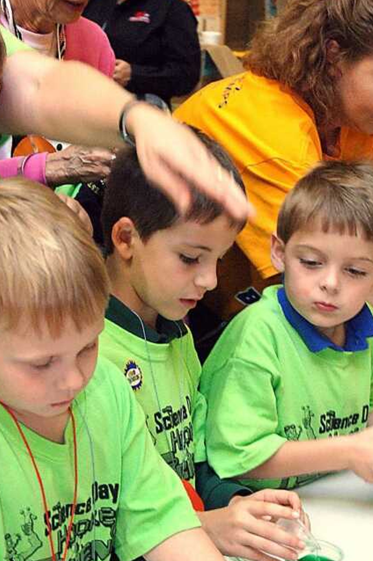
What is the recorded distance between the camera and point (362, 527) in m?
1.94

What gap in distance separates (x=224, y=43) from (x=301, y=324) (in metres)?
14.6

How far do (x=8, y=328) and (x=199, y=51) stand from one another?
161 inches

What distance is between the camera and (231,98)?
272 centimetres

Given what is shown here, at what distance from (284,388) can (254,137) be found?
717 mm

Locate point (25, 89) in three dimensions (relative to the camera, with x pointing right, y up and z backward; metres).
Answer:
(-0.29, 0.34, -1.96)

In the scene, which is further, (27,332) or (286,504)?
(286,504)

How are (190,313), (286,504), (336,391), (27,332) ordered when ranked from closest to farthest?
1. (27,332)
2. (286,504)
3. (336,391)
4. (190,313)

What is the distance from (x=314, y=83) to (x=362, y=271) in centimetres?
66

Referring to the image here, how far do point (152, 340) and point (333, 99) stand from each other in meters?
0.98

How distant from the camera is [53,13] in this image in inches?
104

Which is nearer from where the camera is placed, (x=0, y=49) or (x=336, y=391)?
(x=0, y=49)

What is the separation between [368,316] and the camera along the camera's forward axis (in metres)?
2.30

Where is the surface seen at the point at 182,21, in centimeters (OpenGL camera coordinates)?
(-2, 118, -506)

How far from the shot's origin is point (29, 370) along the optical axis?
4.68ft

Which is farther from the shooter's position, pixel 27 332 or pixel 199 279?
pixel 199 279

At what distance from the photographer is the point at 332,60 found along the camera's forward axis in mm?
2646

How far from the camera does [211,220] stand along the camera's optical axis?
1.93 m

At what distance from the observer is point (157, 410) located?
1952 millimetres

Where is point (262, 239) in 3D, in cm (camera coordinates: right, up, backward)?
(17, 9, -255)

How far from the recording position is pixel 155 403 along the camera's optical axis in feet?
6.40

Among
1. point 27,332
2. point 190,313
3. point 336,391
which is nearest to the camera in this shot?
point 27,332

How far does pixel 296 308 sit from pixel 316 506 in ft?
1.30
